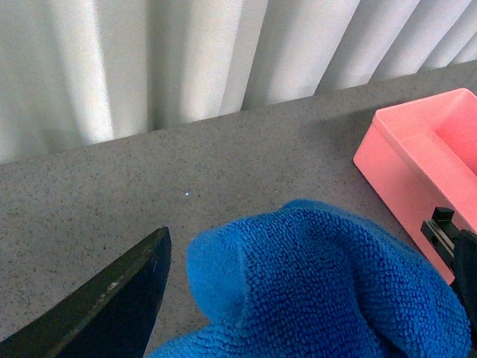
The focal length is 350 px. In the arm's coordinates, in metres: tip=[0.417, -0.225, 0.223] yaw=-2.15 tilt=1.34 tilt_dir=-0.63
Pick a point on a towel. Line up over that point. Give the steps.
Towel: at (304, 287)
Going straight down, the gripper lands at: (297, 262)
Offset right in the picture: about 0.001 m
Offset up in the picture: about -0.009 m
Picture right, in the arm's axes = (cos(yaw), sin(yaw)) = (cos(-2.15), sin(-2.15)) = (-0.547, -0.837)
Picture up, in the arm's axes = (-sin(yaw), cos(yaw)) = (0.837, -0.547)
Move = offset right * picture right + offset up * picture up = 0.001 * (-0.547, -0.837) + (-0.009) * (0.837, -0.547) = (-0.008, 0.004) m
Goal = tip + move = (0.417, -0.225) + (-0.008, 0.004) = (0.409, -0.221) m
Length of the move = sqrt((-0.008)^2 + 0.004^2) = 0.009 m
Lined up before moving (within 0.02 m)? 0.009 < 0.02, so yes
